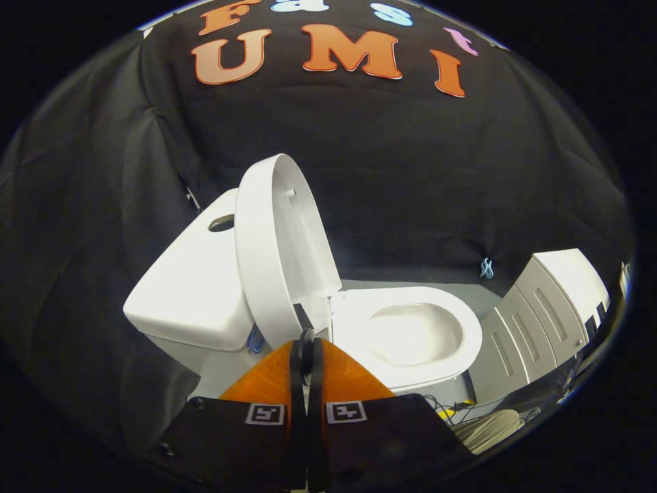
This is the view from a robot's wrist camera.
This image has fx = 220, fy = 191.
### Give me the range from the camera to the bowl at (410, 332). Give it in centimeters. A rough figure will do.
54 cm

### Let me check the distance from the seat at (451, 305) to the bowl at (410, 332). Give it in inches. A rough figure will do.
6 in

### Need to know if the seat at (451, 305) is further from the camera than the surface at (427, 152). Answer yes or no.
no

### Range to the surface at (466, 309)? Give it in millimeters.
529 mm

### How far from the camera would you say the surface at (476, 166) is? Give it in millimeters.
840 mm

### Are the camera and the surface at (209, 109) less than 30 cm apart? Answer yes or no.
no

